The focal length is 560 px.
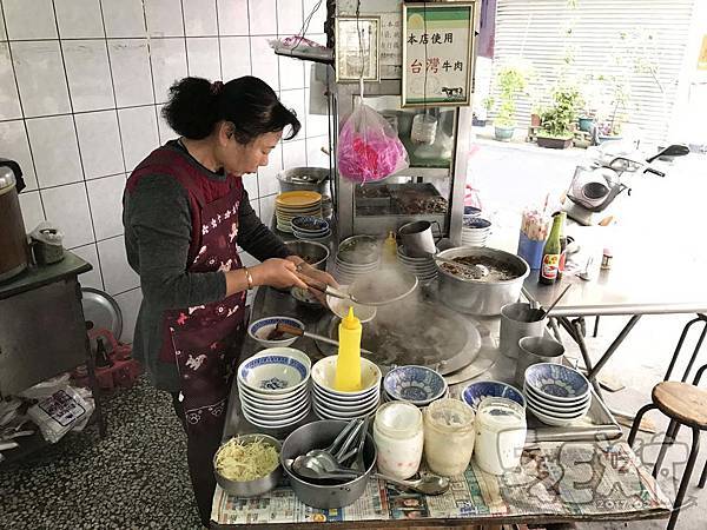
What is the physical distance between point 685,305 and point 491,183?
5.94 m

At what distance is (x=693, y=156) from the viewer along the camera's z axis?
8586 millimetres

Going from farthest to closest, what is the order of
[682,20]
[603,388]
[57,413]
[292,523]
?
[682,20] > [603,388] > [57,413] > [292,523]

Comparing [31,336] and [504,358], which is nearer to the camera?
[504,358]

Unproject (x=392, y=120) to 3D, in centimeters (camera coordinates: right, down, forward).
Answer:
(19, -69, 267)

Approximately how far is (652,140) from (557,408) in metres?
9.20

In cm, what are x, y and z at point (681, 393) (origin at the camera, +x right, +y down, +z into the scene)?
(162, 64, 277)

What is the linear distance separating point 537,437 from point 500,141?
9.58 metres

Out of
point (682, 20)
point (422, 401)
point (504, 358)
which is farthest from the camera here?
point (682, 20)

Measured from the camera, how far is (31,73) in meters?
3.16

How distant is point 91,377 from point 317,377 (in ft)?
6.37

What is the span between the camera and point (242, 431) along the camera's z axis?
1717 millimetres

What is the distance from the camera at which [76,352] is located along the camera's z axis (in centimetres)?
299

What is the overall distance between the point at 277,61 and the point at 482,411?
345cm

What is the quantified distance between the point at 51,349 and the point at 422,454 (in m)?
2.19

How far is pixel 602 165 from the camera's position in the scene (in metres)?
4.84

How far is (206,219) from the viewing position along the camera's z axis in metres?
1.99

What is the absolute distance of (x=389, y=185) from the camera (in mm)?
2906

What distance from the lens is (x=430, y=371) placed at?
1845 millimetres

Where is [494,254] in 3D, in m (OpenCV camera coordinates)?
(0.66, -0.05, 2.63)

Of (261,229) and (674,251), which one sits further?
(674,251)

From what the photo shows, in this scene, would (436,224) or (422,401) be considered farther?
(436,224)

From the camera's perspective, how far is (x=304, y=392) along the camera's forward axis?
1.74m
